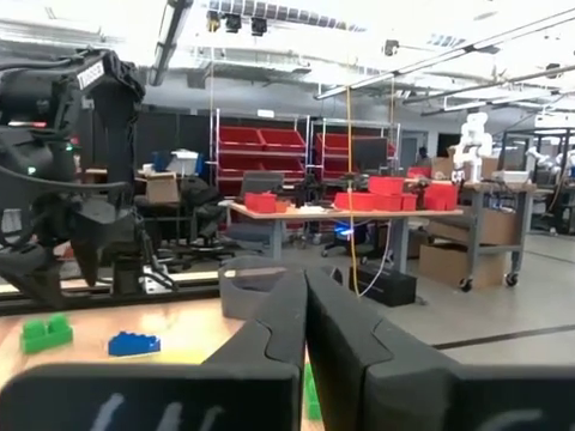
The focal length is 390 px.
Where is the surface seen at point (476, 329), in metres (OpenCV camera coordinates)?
(1.262, 0.769, 2.665)

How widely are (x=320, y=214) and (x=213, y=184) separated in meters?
1.57

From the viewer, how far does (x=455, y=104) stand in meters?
5.45

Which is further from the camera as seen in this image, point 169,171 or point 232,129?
point 232,129

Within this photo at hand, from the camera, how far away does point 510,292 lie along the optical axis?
3468mm

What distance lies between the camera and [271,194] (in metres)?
2.58

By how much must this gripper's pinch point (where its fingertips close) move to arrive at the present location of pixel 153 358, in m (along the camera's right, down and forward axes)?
(-0.147, 0.134, 0.295)

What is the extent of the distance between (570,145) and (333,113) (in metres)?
3.15

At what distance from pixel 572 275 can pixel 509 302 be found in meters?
1.34

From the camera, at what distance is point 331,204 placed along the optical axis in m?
2.93

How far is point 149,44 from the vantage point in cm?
451.3

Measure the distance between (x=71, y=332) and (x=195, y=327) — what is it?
0.18 metres

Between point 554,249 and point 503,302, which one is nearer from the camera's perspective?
point 503,302

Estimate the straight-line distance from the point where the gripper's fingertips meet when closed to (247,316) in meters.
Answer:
0.57

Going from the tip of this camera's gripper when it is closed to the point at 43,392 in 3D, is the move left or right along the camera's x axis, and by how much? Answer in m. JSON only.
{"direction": "left", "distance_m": 0.026}

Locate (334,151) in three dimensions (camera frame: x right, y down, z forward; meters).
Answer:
(0.514, -0.707, 4.328)

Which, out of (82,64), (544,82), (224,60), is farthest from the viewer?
(544,82)

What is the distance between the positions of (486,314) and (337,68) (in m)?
3.56

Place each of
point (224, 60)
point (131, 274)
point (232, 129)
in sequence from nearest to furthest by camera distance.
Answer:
point (131, 274) < point (232, 129) < point (224, 60)

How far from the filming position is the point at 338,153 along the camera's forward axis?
433.7cm

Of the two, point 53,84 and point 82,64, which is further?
point 82,64

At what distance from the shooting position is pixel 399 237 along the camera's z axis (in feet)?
10.59

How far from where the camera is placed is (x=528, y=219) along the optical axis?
3.66m

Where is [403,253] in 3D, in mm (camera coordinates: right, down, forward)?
(949, 312, 3264)

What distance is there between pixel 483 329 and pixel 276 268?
2401mm

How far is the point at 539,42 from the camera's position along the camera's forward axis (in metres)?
4.79

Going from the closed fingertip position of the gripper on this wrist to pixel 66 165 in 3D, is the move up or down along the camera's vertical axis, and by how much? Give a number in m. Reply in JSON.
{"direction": "up", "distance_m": 0.076}
